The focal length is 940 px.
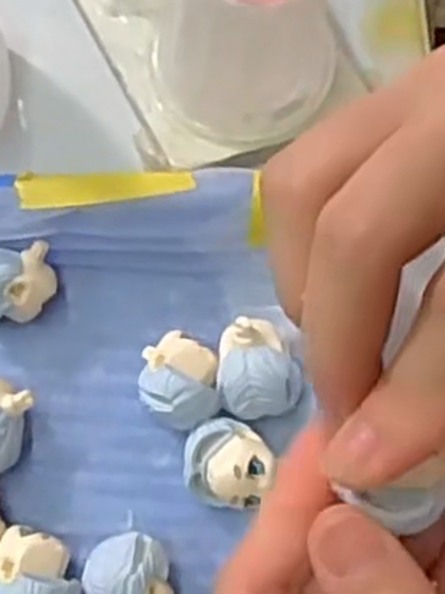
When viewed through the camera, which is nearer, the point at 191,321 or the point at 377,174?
the point at 377,174

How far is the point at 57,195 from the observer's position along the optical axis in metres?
0.268

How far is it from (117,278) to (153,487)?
0.065m

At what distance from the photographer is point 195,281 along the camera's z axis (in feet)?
0.958

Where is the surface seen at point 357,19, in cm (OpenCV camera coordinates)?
(4.5, -9.3, 32.1)

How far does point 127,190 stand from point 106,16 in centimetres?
7.4

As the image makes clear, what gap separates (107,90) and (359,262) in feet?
0.553

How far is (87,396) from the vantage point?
0.928 ft

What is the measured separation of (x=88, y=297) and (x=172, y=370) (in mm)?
43

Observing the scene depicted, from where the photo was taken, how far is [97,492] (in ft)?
0.899

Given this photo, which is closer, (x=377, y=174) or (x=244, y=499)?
(x=377, y=174)

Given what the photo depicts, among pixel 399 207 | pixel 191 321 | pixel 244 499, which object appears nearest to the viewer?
pixel 399 207

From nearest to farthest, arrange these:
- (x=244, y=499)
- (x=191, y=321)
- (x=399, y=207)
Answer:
(x=399, y=207), (x=244, y=499), (x=191, y=321)

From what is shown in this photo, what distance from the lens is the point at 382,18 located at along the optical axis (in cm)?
32.2

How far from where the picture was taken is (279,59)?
29.7cm

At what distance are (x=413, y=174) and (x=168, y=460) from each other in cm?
14.2

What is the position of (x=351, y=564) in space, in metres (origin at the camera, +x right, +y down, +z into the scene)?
(0.025, 0.051, 0.182)

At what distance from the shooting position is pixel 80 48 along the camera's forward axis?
314 millimetres

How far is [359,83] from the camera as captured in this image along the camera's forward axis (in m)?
0.309

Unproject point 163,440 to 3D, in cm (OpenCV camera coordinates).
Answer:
(-1.8, 4.3, 28.0)

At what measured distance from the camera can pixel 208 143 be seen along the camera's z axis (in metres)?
0.298

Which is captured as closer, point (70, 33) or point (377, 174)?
point (377, 174)
